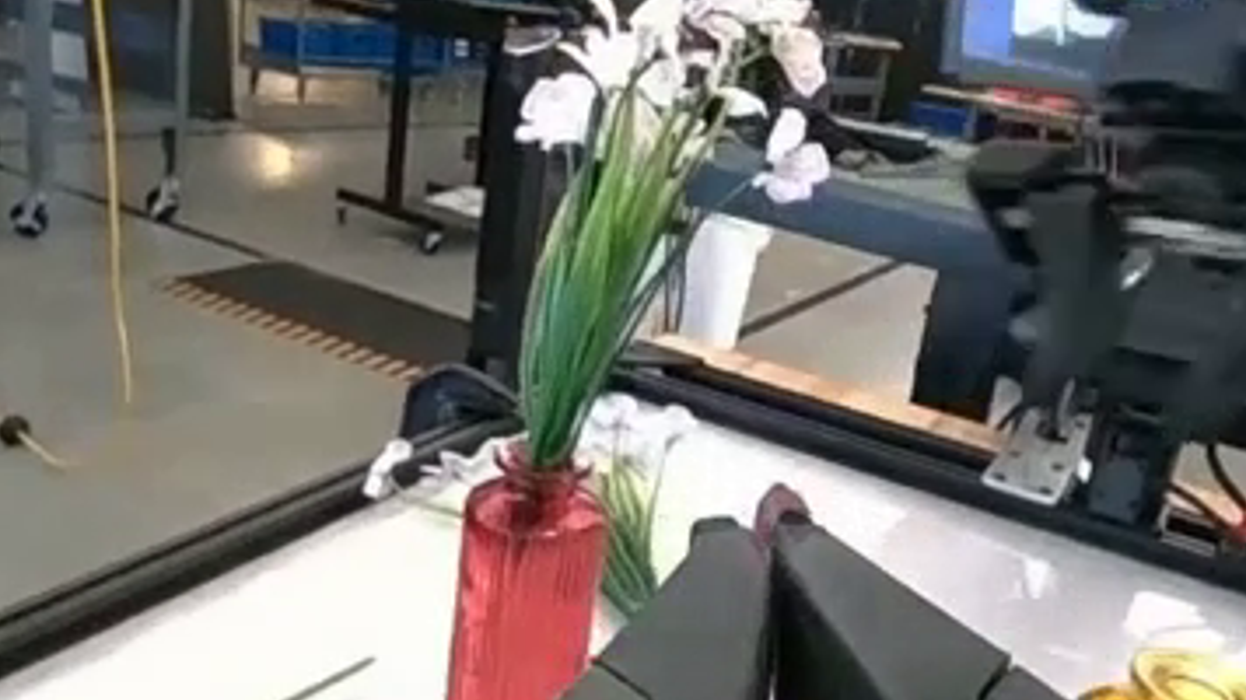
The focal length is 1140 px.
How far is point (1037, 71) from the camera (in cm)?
112.2
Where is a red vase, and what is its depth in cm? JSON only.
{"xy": [530, 565], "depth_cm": 38.7}
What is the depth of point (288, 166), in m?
5.14
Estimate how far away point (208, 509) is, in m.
2.23
